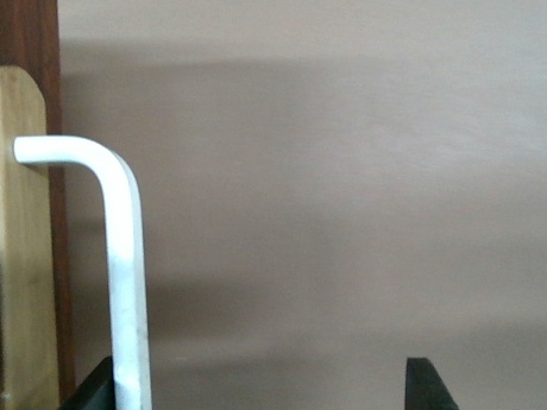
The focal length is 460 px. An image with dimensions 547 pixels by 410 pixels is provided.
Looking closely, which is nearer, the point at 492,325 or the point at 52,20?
the point at 52,20

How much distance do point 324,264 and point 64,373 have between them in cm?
15.6

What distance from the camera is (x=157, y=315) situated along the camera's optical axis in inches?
10.99

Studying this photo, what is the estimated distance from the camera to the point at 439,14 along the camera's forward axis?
27.6 centimetres

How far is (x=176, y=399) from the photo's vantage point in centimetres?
27.8

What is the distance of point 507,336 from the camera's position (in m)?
0.272

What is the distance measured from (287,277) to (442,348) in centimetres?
10.4

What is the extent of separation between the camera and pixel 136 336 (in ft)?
0.435

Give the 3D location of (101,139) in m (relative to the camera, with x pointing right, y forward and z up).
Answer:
(-0.103, 0.282, 0.039)

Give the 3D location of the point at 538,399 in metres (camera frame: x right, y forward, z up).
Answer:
(0.162, 0.270, -0.119)

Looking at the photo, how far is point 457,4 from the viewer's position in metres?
0.276

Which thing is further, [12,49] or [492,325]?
[492,325]

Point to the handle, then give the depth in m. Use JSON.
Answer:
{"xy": [124, 310], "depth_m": 0.132}

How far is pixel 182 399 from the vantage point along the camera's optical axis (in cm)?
27.8

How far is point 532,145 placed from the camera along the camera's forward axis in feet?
0.894

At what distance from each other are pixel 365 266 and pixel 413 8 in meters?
0.160

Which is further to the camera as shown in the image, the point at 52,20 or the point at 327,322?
the point at 327,322

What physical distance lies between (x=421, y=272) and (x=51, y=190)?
206 mm
